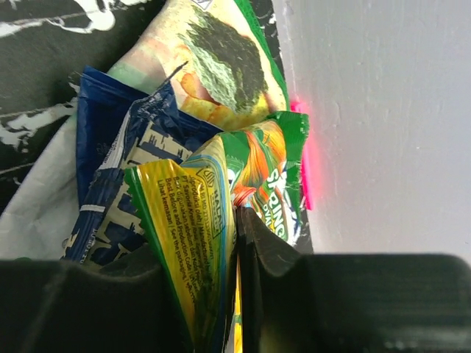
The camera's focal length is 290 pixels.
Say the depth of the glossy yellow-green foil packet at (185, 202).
Approx. 8.1 cm.
